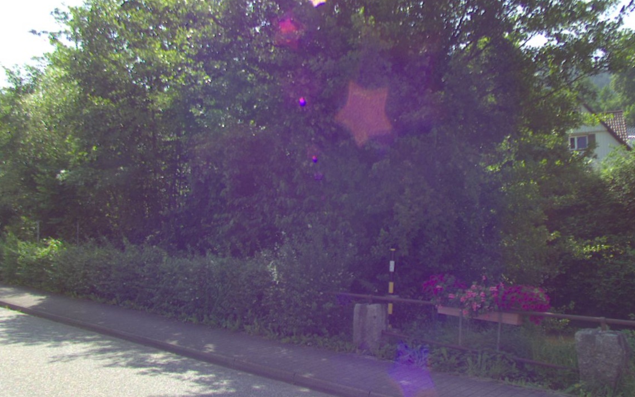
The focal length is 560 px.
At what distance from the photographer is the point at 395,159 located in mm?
9112

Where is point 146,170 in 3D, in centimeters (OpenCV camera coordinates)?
(-460, -74, 1516)

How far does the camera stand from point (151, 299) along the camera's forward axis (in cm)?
1020

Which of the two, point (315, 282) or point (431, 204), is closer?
point (315, 282)

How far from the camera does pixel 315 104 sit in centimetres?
885

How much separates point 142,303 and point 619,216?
16.1 meters

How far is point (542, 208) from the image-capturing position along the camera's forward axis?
11143 mm

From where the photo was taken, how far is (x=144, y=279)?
10174 mm

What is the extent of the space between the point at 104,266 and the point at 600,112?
1017 cm

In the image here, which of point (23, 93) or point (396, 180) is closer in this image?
point (396, 180)

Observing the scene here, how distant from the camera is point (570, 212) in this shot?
20.4 meters

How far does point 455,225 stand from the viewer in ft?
29.2

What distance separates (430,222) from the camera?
8.67 m

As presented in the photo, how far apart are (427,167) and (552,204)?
3.40m

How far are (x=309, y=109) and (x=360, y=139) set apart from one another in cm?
92

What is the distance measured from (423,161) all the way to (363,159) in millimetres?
1069

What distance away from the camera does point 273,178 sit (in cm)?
1087

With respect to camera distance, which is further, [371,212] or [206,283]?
[371,212]

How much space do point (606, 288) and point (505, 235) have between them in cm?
919

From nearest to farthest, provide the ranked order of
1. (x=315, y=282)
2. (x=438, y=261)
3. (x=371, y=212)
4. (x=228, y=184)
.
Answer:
(x=315, y=282) → (x=438, y=261) → (x=371, y=212) → (x=228, y=184)

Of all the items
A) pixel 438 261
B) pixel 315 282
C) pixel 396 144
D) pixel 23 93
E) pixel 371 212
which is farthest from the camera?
pixel 23 93

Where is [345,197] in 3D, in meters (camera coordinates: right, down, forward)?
(0.47, -0.01, 9.44)

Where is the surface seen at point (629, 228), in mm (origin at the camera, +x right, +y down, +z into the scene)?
(10440, 975, 18705)
